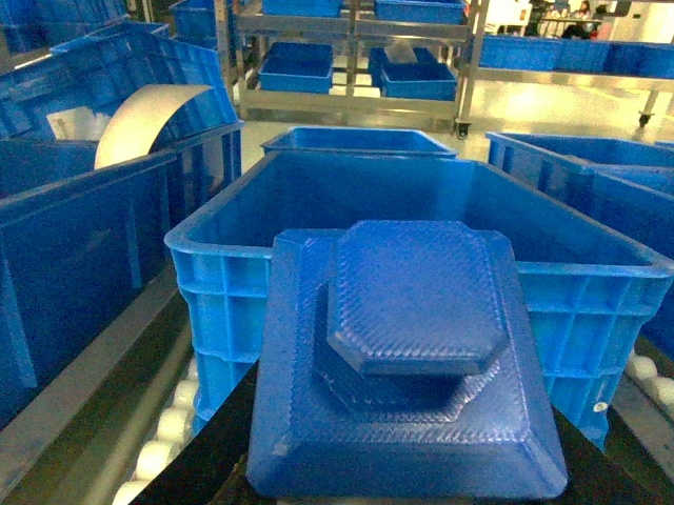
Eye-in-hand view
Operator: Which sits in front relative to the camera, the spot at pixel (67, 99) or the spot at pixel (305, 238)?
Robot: The spot at pixel (305, 238)
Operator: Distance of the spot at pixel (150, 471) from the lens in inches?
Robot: About 12.1in
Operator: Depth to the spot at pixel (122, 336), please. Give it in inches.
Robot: About 16.1in
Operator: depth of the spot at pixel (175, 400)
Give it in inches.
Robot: About 14.6in
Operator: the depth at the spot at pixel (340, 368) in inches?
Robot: About 2.4in
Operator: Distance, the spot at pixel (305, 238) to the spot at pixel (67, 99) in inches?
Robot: About 28.2in
